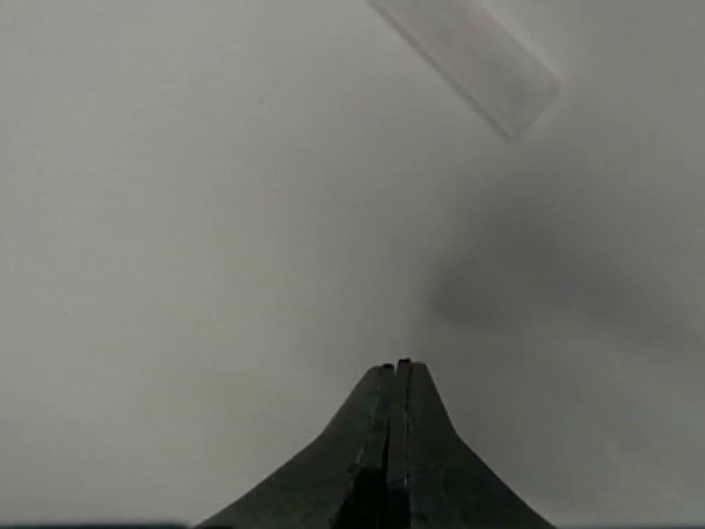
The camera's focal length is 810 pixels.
1. Find the depth of pixel <444, 325>.
16cm
2. Which has the larger depth value, pixel <485, 483> or pixel <479, 436>?
pixel <479, 436>
3. How far does pixel <72, 231> lie from the point of view of this shot?
20cm
4. Camera-to-pixel <144, 190> range?
19cm
